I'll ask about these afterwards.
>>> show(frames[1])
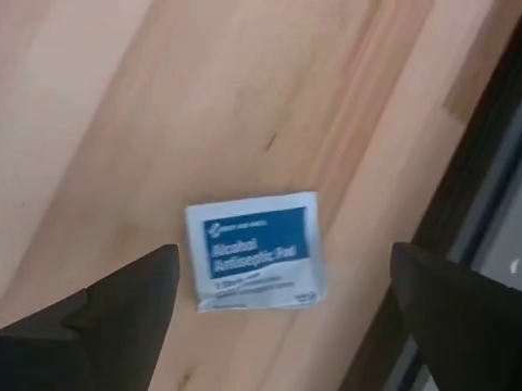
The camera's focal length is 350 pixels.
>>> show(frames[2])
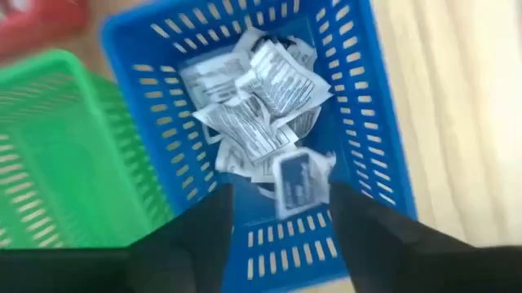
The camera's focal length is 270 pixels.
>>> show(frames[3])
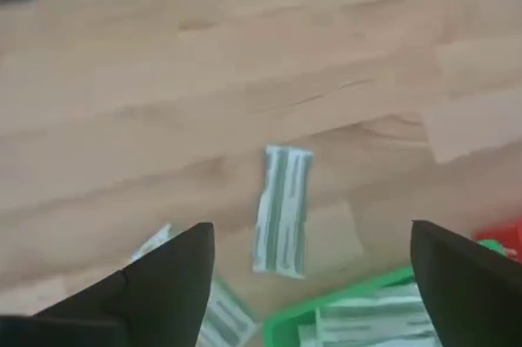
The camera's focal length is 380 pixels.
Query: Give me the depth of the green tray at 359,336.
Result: 24 centimetres.
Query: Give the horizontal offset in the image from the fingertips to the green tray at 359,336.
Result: Right: 4 centimetres.
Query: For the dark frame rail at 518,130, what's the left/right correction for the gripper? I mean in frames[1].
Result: Right: 9 centimetres.
